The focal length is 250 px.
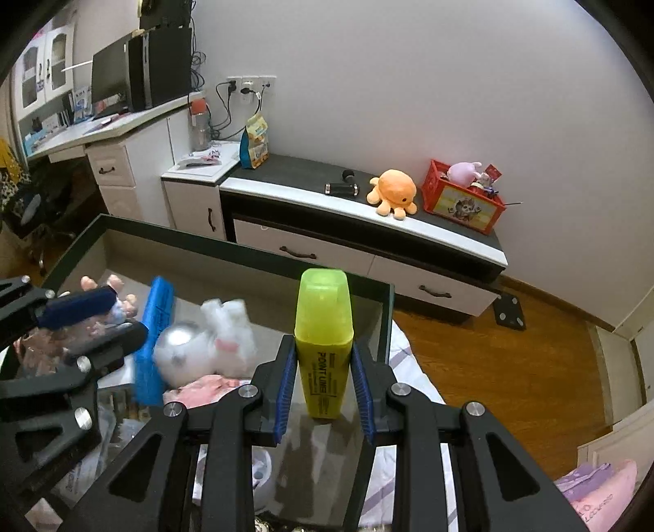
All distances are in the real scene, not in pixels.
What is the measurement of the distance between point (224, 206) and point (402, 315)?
35.41 inches

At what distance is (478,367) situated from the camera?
3.093 ft

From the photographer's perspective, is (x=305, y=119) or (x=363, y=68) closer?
(x=363, y=68)

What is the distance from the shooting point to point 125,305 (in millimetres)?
145

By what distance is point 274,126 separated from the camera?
3.235 feet

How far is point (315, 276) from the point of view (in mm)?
107

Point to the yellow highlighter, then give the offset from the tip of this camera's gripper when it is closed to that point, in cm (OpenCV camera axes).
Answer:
(325,336), offset (0.1, -1.4, -2.7)

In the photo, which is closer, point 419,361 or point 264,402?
point 264,402

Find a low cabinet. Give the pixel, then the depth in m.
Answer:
[368, 242], 0.906 m

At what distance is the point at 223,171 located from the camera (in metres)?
0.870

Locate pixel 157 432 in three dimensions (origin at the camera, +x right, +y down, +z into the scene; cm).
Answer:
(-4.8, 4.5, 5.2)

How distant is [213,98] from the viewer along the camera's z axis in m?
0.888

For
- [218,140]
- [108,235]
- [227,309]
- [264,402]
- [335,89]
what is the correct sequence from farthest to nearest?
[218,140] > [335,89] > [108,235] > [227,309] > [264,402]

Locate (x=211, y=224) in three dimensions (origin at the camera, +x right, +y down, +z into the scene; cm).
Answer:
(-47.3, -24.1, 99.9)

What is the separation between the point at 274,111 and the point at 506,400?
1695 millimetres

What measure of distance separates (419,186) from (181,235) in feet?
3.667

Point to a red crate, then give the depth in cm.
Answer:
[462, 201], 83.5 cm

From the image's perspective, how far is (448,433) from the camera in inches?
2.46

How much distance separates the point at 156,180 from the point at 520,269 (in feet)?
6.546

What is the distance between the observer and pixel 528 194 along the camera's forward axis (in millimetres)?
879
